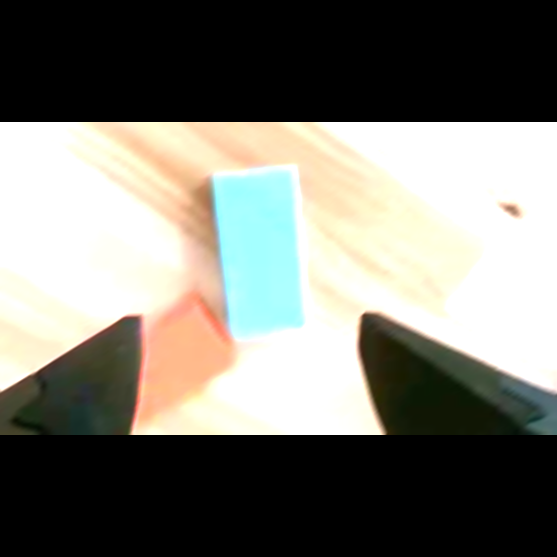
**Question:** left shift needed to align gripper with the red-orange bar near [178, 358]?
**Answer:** Yes.

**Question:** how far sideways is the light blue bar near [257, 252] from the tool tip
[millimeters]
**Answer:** Maybe 6 mm to the right.

